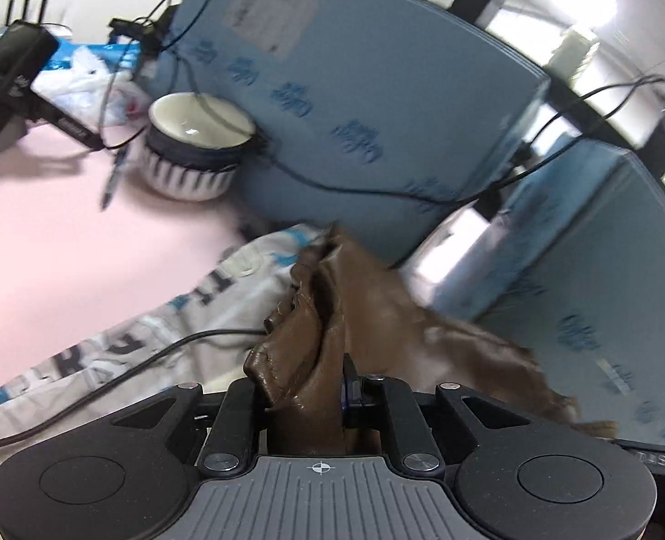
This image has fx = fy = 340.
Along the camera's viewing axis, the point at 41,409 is 11.7 centimeters out.
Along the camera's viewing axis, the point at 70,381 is 13.7 centimeters out.
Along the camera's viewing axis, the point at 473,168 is 23.4 centimeters out.
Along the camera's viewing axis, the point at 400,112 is 25.1 centimeters out.
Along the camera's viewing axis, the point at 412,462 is 6.0 centimeters out.
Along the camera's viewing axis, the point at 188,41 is 34.4 centimeters out.
